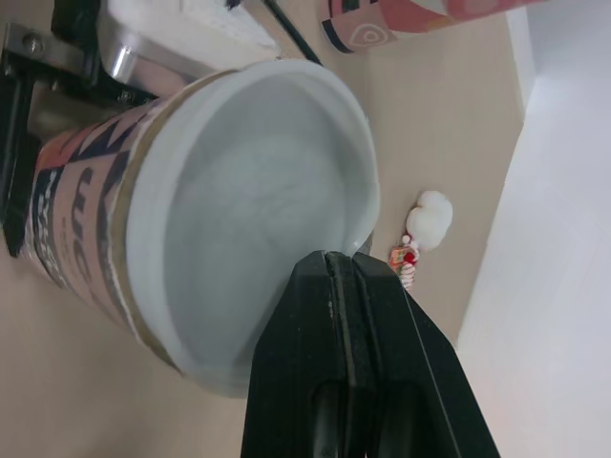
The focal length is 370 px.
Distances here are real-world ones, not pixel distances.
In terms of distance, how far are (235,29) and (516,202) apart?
25.36 inches

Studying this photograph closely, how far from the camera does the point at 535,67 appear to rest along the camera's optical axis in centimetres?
73.7

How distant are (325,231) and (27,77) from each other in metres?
0.123

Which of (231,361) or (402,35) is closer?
(231,361)

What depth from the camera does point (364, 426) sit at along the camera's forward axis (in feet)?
0.193

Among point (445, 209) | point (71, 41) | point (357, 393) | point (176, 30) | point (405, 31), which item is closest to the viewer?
point (357, 393)

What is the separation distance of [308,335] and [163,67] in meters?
0.092

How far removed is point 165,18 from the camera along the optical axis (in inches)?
3.99

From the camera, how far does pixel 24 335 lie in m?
0.170

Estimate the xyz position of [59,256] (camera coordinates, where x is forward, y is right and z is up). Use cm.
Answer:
(10.7, -7.1, -0.7)

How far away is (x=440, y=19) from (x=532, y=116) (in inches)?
22.26

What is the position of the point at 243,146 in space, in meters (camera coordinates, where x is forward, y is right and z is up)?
(0.083, -0.014, 0.019)

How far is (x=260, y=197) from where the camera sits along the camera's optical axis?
0.303ft

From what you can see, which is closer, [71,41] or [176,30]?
[176,30]

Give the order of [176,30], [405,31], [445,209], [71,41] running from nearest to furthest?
[176,30] → [71,41] → [405,31] → [445,209]

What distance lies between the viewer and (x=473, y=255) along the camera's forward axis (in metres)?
0.585

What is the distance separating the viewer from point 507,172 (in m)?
0.671

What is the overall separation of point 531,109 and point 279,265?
2.594 feet

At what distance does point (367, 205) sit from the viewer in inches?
4.19

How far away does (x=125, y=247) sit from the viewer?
63 mm

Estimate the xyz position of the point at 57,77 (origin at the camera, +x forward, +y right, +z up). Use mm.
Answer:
(137, -91, 56)

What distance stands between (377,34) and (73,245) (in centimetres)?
26.3

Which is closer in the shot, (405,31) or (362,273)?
(362,273)
